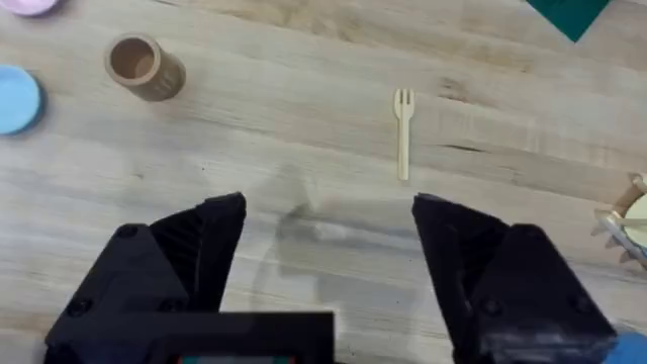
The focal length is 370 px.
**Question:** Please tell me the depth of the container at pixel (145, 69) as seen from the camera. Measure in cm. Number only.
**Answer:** 41.6

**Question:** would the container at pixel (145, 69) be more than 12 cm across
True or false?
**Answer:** False.

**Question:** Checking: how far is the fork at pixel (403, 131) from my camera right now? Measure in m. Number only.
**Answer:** 0.449

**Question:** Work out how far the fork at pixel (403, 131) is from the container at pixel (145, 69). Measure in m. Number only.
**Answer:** 0.307

